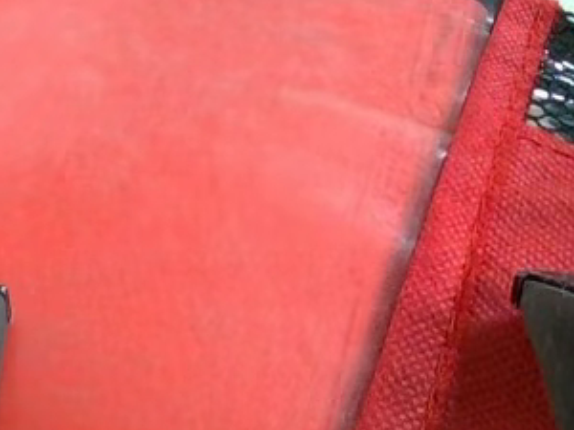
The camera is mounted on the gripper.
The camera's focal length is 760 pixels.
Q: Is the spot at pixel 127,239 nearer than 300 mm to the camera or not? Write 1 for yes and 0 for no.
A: 1
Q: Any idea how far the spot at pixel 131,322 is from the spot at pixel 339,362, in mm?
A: 30 mm.
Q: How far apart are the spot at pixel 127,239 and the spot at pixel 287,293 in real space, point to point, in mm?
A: 26 mm.
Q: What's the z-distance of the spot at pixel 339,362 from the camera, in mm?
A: 106 mm.
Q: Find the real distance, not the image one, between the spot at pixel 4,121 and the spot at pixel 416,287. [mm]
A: 72 mm.
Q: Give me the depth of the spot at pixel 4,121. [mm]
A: 123 mm.
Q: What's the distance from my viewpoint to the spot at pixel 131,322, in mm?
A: 105 mm.
